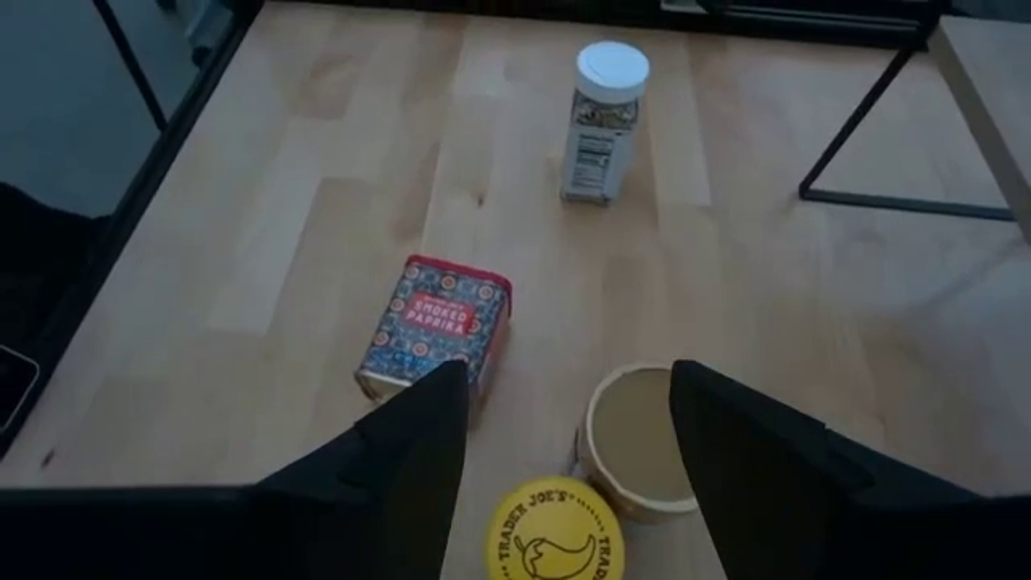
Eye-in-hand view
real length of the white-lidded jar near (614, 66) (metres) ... 0.109
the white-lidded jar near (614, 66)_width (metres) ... 0.041
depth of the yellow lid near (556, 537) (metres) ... 0.175
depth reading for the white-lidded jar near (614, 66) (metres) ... 0.316
